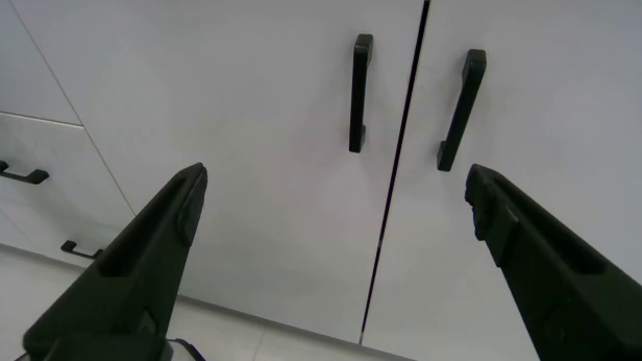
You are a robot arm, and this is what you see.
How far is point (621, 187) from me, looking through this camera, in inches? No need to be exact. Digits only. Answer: 12
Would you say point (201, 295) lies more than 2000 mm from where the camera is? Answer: nope
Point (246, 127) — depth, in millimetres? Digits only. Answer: 358
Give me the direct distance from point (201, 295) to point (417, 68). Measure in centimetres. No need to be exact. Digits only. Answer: 66
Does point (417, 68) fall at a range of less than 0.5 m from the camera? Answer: yep
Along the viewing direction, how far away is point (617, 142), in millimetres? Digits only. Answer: 270
